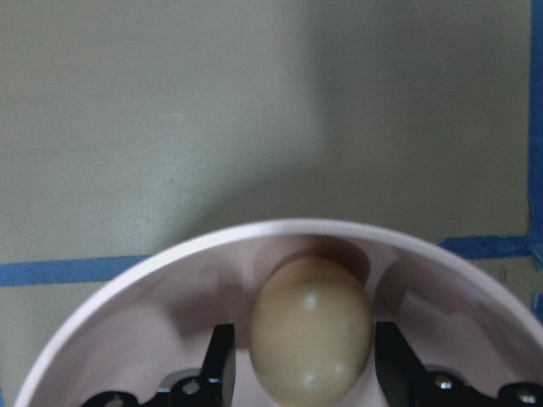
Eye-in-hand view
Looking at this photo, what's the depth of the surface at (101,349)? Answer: 149 millimetres
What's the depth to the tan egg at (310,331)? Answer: 129 millimetres
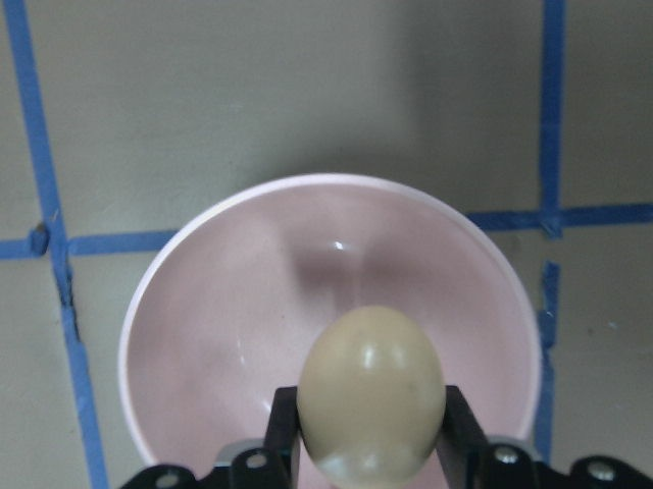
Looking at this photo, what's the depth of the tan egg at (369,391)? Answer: 135 millimetres
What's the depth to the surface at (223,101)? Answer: 219 millimetres
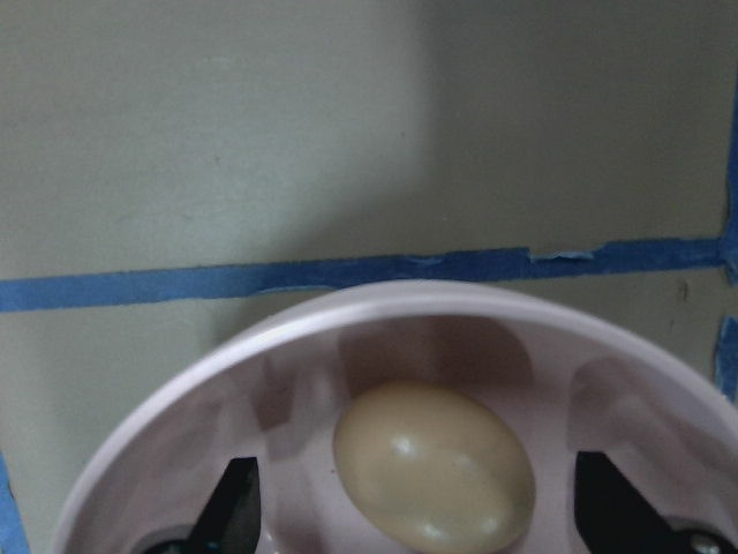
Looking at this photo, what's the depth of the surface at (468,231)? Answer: 155 millimetres
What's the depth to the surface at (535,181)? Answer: 152 millimetres
